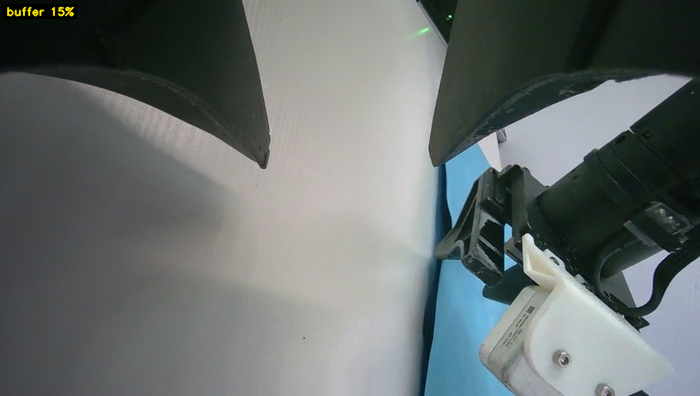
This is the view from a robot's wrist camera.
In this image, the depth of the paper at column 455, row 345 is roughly 0.297 meters.
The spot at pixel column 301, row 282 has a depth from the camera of 0.183 meters.
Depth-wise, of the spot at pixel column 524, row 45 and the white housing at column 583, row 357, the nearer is the spot at pixel column 524, row 45.
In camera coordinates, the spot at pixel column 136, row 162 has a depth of 0.131 meters.
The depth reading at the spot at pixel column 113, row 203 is 0.121 meters.
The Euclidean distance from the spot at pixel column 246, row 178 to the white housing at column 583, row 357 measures 0.159 meters.
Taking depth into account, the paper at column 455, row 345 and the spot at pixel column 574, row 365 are 0.175 meters apart.
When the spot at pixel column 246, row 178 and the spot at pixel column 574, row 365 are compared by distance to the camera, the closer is the spot at pixel column 574, row 365.
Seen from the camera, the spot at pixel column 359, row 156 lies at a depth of 0.255 meters.
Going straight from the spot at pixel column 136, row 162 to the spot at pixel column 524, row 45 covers 0.129 meters.
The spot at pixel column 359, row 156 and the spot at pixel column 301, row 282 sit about 0.108 meters from each other.
